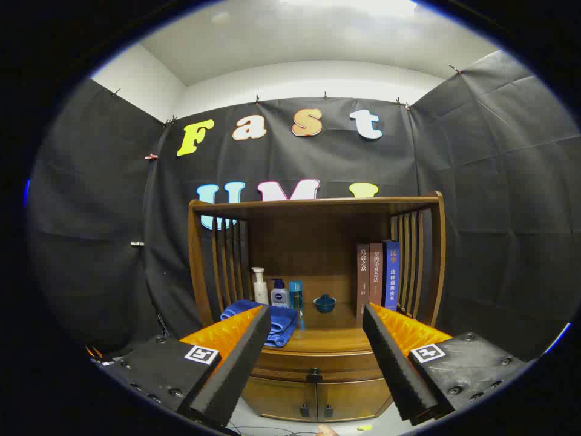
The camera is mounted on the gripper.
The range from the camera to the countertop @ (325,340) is 15.3 inches.
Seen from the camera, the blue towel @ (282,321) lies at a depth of 16.5 inches.
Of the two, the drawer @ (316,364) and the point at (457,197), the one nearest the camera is the drawer @ (316,364).
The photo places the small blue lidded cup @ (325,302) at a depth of 22.1 inches.
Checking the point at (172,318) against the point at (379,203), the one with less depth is the point at (379,203).
